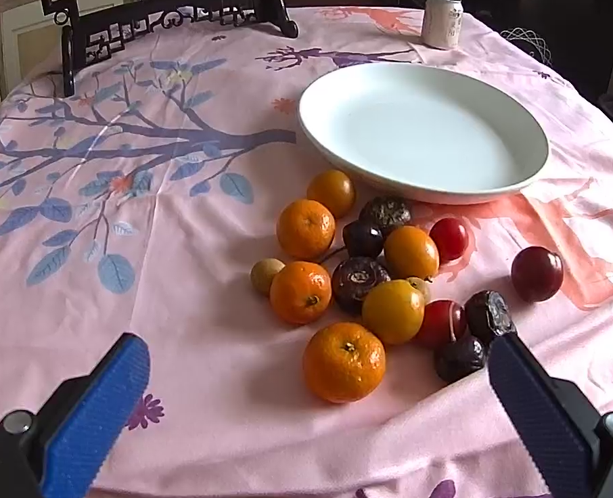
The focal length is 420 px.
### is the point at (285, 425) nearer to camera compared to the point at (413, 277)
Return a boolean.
True

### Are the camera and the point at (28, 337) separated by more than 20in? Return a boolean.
False

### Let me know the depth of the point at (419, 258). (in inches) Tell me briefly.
The camera is 10.5in from the point at (419, 258).

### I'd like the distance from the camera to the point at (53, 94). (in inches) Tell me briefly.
Maybe 20.0in.

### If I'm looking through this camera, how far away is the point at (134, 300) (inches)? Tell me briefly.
The point at (134, 300) sits about 10.6in away.

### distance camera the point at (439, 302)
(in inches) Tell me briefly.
Looks like 9.6in.

